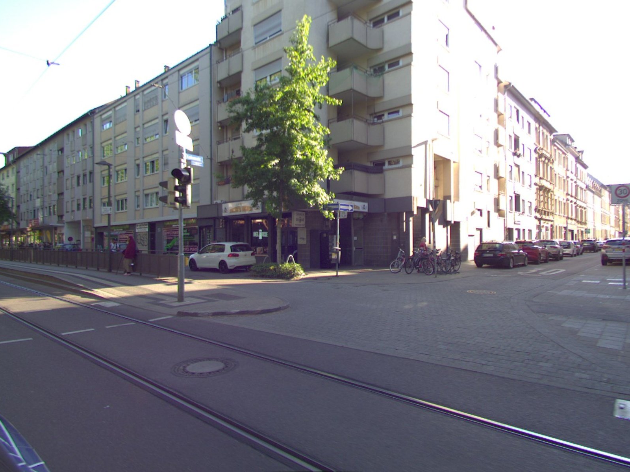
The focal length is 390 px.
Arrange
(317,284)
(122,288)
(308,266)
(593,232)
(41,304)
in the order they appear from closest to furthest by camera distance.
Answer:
1. (41,304)
2. (122,288)
3. (317,284)
4. (308,266)
5. (593,232)

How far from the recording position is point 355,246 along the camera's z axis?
2333 centimetres

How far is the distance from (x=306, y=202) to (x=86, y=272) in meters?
9.81

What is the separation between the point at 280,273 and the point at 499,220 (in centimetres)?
2419

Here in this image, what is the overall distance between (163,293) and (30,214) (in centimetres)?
6321

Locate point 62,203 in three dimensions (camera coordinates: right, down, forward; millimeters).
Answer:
(-31653, -3982, 49329)

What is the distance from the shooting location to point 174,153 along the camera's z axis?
101 feet

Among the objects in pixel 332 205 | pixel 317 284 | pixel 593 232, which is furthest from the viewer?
pixel 593 232

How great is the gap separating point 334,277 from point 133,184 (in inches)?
1050

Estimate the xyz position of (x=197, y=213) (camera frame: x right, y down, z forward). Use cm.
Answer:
(-860, -158, 2871)

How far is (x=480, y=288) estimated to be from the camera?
12.2 metres

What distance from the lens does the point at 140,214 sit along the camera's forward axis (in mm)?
34567

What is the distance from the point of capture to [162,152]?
3222 centimetres

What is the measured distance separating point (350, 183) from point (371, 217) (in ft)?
9.32

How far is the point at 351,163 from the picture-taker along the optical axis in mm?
20900

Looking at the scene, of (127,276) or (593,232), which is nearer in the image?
(127,276)

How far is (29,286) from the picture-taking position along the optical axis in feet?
45.9

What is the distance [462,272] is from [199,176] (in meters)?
19.1

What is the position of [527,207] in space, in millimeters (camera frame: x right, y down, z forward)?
(21990, -2866, 40508)

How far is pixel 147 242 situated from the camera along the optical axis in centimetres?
3424

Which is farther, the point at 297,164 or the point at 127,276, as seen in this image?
the point at 297,164

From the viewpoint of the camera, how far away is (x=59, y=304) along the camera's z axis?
9900mm

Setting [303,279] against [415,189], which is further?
[415,189]
